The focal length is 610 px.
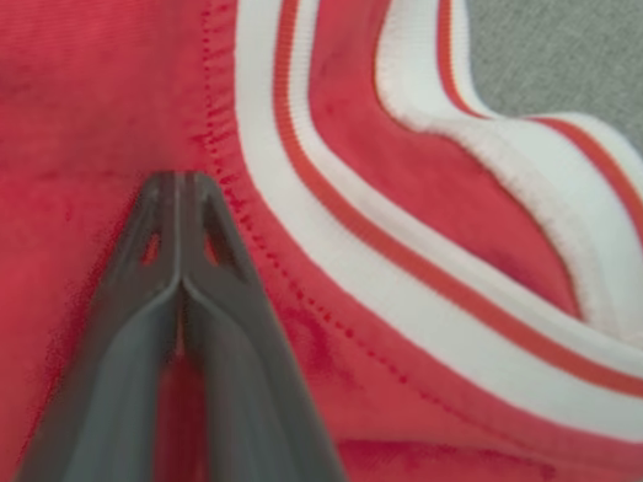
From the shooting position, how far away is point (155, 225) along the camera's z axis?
0.298 ft

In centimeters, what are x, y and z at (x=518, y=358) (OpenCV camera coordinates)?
(2.9, 1.8, 10.7)

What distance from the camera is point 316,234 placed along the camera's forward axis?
107 mm

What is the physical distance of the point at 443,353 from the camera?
0.105 metres

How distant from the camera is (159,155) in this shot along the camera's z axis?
0.099 m

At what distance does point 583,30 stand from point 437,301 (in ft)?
0.329

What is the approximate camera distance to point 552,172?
0.373 feet

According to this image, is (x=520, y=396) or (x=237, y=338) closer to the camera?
(x=237, y=338)

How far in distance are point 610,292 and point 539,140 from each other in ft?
0.091

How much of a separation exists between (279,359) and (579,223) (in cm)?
6.4

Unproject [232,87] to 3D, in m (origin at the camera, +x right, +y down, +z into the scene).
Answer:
(-0.015, -0.027, 0.104)

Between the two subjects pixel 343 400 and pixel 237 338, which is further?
pixel 343 400

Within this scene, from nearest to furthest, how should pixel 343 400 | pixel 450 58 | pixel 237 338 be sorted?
1. pixel 237 338
2. pixel 343 400
3. pixel 450 58

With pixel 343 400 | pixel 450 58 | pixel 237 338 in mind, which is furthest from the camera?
pixel 450 58

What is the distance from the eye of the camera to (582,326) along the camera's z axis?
11.0 cm

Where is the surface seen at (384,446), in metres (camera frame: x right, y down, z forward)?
(0.010, 0.034, 0.112)

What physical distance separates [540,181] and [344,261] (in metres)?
0.036

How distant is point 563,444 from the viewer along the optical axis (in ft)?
0.369

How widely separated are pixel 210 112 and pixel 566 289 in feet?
0.217

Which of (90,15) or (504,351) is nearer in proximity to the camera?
(90,15)

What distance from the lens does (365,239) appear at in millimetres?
107

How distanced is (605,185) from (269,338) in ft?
0.232

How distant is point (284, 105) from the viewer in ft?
0.359
